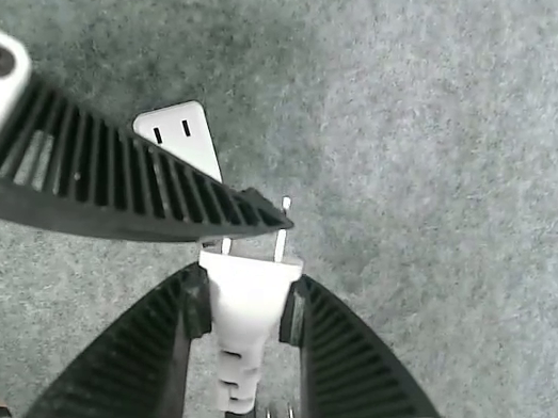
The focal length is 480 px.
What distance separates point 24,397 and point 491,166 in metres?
0.273

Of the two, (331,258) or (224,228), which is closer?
(224,228)

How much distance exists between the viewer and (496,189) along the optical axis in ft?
0.892

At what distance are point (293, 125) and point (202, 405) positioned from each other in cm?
16.0

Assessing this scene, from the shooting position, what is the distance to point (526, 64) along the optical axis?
0.845 feet

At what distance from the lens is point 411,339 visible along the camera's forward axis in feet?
0.934

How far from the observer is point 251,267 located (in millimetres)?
121

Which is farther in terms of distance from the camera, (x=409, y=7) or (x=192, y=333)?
(x=409, y=7)

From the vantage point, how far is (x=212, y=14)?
0.719ft

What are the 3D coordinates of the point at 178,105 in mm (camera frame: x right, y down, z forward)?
(-44, -46, 212)

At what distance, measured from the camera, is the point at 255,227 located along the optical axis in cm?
11.4

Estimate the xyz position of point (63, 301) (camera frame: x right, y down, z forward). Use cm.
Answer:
(-10.7, 4.6, 23.7)

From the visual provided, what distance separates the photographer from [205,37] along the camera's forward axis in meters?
0.221

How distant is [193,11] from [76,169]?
155mm

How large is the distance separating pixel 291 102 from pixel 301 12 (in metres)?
0.042

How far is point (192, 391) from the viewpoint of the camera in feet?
0.863

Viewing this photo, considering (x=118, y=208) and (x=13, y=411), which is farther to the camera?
(x=13, y=411)
